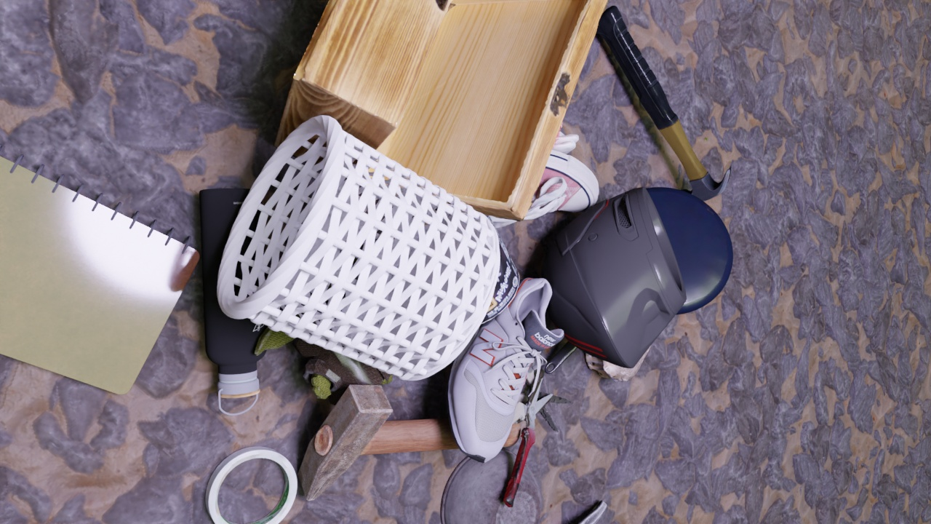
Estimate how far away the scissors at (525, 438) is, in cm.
85.8
